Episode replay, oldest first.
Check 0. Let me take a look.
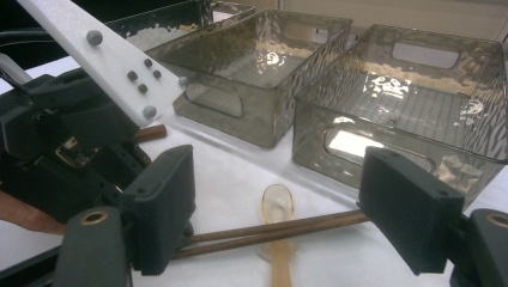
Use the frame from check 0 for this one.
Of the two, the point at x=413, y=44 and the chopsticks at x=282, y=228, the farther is the point at x=413, y=44.
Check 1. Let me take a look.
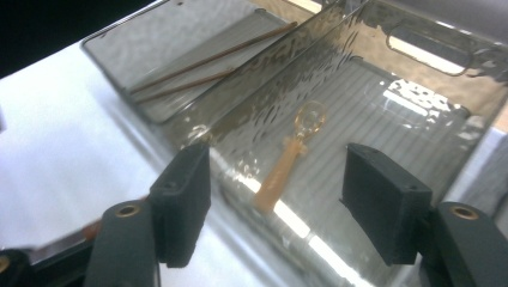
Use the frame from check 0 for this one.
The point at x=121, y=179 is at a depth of 18.4 cm.
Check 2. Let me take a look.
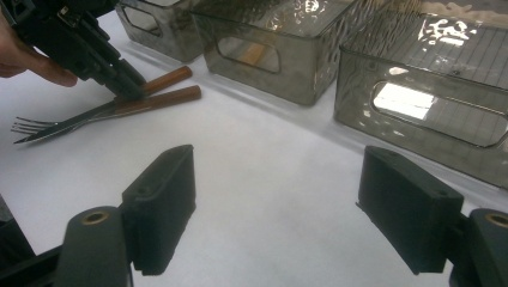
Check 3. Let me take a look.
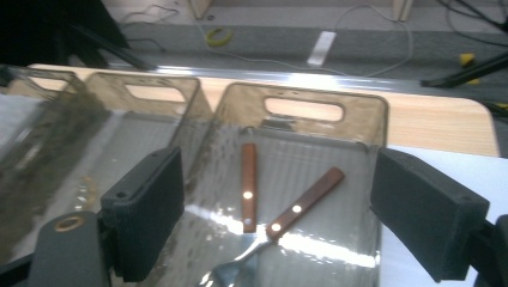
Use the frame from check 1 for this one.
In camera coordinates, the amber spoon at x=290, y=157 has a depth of 26.6 cm.
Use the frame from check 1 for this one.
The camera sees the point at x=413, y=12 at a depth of 26.4 cm.
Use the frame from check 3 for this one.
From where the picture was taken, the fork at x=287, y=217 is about 26.0 cm away.
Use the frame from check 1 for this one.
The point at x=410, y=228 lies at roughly 7.1 cm from the camera.
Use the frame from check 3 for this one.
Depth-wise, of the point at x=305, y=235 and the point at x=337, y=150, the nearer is the point at x=305, y=235.
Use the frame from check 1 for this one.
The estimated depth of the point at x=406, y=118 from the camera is 28.5 cm.
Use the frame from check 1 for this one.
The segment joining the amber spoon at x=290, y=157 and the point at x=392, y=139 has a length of 11.0 cm.
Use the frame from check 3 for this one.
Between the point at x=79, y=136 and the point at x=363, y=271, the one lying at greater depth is the point at x=79, y=136.
